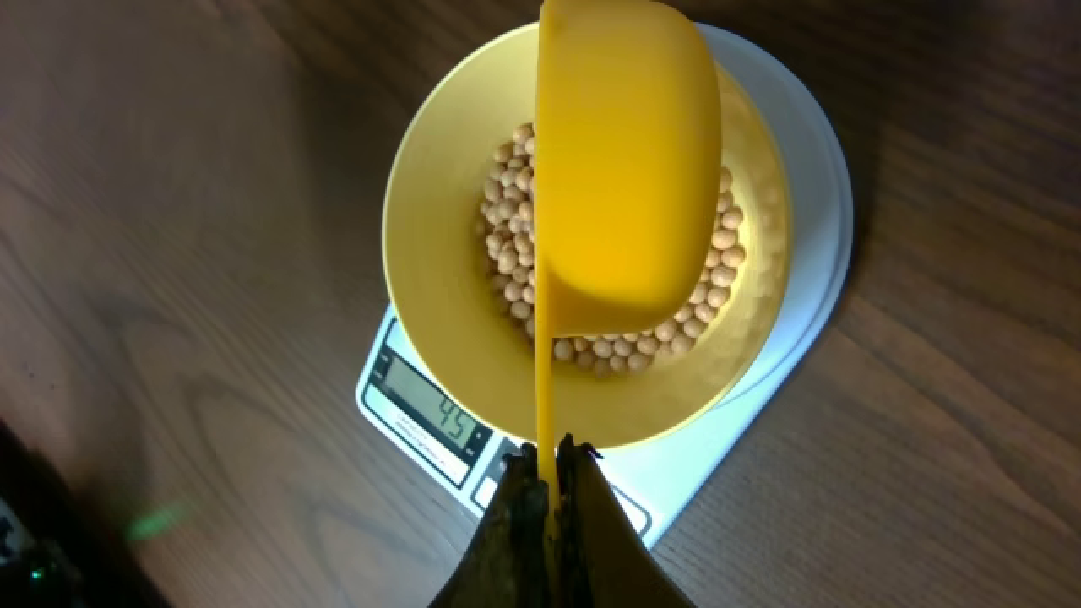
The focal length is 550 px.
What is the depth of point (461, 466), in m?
0.251
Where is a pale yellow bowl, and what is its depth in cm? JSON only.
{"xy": [620, 411], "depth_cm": 16.5}
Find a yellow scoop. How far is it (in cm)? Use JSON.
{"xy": [629, 108], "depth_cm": 8.9}
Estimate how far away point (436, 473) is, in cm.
25.8
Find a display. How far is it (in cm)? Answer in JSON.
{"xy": [407, 382], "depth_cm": 25.7}
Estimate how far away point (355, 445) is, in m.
0.296
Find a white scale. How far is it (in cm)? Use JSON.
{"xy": [659, 472], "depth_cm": 20.8}
